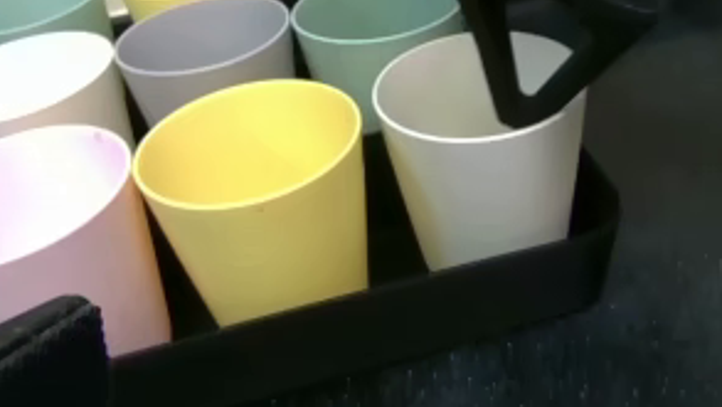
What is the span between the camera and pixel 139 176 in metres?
0.264

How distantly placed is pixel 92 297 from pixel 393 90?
11.9cm

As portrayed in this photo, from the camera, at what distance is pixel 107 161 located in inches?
11.20

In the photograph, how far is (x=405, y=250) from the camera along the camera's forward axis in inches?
13.30

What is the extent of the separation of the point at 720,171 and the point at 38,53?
0.310 m

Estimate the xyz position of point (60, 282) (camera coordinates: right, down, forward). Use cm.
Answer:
(-9.0, 2.3, 25.5)

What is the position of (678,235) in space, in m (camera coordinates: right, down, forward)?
(0.131, 0.013, 0.320)

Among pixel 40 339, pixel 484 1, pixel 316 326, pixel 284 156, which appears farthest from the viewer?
pixel 284 156

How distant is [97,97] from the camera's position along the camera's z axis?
1.109 ft

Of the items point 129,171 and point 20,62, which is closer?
point 129,171

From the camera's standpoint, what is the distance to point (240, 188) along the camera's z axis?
11.87 inches

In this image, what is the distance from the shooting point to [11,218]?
29.6cm

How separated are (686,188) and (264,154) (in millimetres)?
183

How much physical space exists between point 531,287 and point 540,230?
0.020 meters

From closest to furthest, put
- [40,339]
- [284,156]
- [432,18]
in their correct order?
[40,339] < [284,156] < [432,18]

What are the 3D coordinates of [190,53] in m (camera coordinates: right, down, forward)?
(-0.079, -0.071, 0.378)

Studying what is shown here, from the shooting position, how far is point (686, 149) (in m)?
0.362

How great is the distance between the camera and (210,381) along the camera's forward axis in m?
0.280

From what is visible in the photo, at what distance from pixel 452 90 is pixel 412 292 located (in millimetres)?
81

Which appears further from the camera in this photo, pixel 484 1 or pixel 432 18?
pixel 432 18

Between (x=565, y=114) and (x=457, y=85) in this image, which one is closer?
(x=565, y=114)

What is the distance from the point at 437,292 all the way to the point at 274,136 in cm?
8.2

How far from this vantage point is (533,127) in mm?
247
